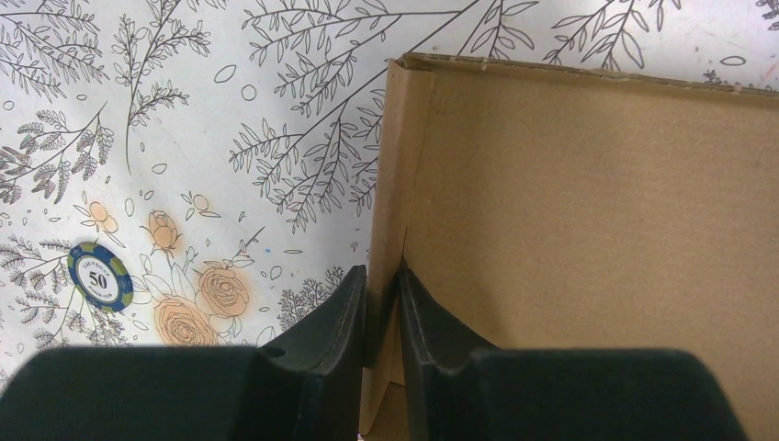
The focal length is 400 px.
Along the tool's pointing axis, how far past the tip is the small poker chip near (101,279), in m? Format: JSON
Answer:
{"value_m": 0.028}
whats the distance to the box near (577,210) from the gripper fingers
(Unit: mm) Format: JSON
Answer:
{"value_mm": 70}
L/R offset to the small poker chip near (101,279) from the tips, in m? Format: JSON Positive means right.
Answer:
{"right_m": -0.150}
